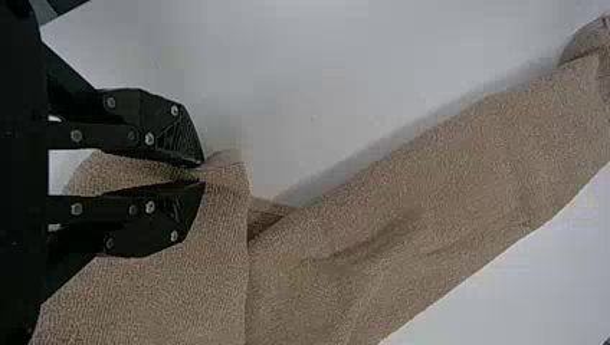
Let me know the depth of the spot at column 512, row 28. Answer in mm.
310 mm.
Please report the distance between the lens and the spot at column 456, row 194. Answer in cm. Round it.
29 cm.
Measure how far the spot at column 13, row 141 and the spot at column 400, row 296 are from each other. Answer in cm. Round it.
28 cm.
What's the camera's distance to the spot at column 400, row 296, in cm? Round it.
28 cm.
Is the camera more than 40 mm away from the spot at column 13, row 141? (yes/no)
Yes.
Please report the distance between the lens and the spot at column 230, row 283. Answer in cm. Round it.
23 cm.
